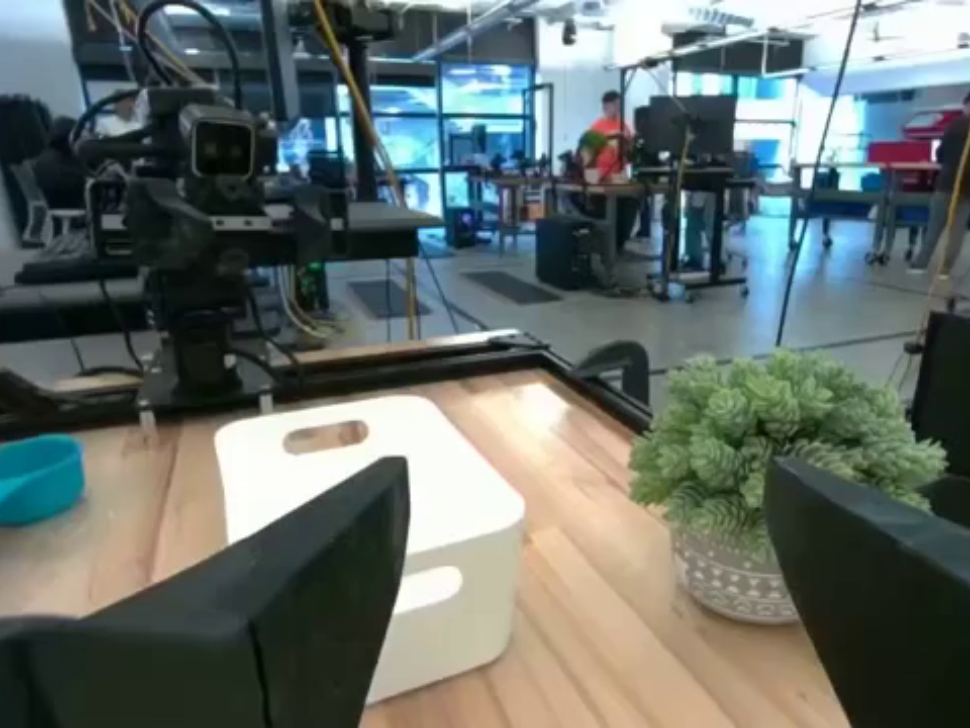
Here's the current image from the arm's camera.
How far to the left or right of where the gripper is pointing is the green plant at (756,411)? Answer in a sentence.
Lining my fingers up with the green plant at (756,411) takes a sideways move of 10.0cm to the right.
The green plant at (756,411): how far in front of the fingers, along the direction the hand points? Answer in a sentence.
Only counting the approach direction, the green plant at (756,411) is forward of the fingertip plane by 20.6cm.
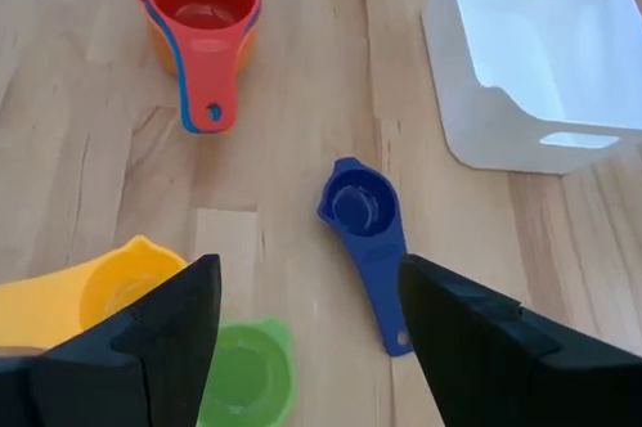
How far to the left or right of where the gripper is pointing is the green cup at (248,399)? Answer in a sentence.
Lining my fingers up with the green cup at (248,399) takes a sideways move of 2.6cm to the left.
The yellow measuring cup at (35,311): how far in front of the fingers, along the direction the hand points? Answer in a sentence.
Only counting the approach direction, the yellow measuring cup at (35,311) is forward of the fingertip plane by 9.0cm.
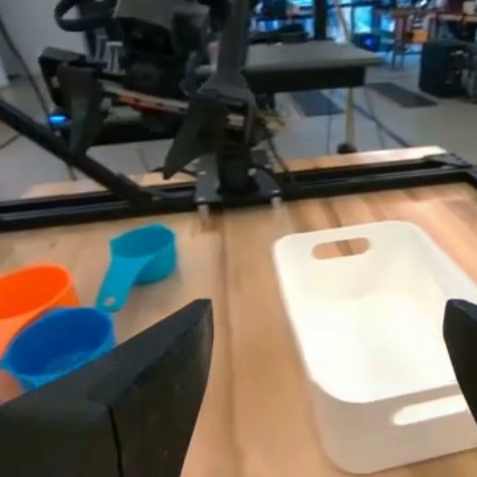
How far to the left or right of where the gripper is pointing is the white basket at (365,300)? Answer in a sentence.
Lining my fingers up with the white basket at (365,300) takes a sideways move of 6.0cm to the right.
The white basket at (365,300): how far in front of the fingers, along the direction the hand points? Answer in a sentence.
Only counting the approach direction, the white basket at (365,300) is forward of the fingertip plane by 29.6cm.
